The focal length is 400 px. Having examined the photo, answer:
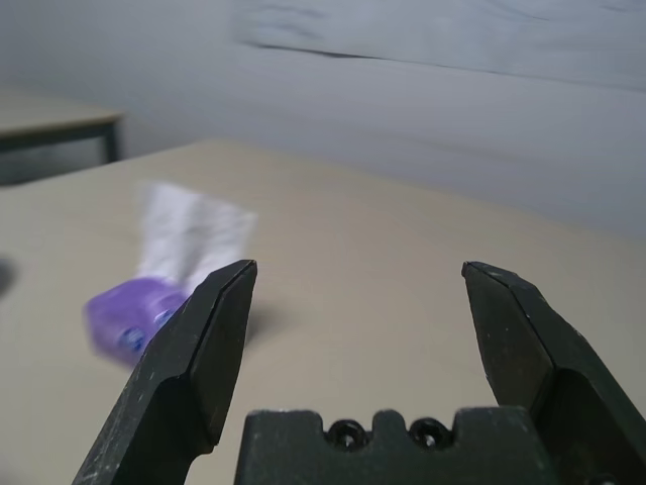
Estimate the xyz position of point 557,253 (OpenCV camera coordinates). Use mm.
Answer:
(456, 24, 753)

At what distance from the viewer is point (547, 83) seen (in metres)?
1.12

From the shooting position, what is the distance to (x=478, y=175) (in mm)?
1297

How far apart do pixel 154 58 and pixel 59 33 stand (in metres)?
0.58

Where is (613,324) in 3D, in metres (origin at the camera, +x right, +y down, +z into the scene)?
(0.413, 0.118, 0.553)

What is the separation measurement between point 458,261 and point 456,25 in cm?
84.8

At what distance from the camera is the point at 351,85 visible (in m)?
1.36

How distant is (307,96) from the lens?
144.8cm

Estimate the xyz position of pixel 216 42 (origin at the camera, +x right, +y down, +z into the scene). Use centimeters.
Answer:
(-38.8, -75.6, 151.7)

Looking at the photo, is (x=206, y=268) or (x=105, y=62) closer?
(x=206, y=268)

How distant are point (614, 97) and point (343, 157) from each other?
32.30 inches

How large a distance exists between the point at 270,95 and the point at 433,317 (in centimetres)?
123.6

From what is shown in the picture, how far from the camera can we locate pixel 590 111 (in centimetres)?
110.3

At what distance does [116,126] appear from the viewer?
134.5 centimetres

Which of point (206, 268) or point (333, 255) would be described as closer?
point (206, 268)

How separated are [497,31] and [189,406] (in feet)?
4.37

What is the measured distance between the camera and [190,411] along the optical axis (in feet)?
0.26

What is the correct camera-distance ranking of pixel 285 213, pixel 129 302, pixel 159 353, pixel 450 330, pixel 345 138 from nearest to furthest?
pixel 159 353, pixel 129 302, pixel 450 330, pixel 285 213, pixel 345 138

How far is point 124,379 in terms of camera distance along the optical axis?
36.3cm

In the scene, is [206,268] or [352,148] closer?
[206,268]

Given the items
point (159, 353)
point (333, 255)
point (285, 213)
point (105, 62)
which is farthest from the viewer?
point (105, 62)

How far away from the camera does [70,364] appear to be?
36.9cm

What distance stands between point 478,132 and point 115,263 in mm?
1120
